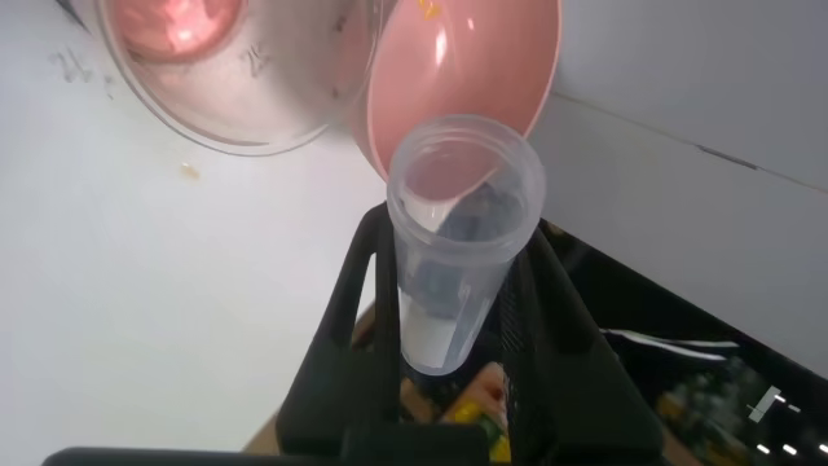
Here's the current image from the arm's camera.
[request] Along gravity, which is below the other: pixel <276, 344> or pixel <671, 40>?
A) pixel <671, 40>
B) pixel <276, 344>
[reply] B) pixel <276, 344>
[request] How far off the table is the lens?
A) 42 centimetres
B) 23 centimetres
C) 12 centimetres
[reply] B) 23 centimetres
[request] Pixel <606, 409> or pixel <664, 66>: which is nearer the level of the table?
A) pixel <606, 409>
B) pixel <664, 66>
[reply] B) pixel <664, 66>
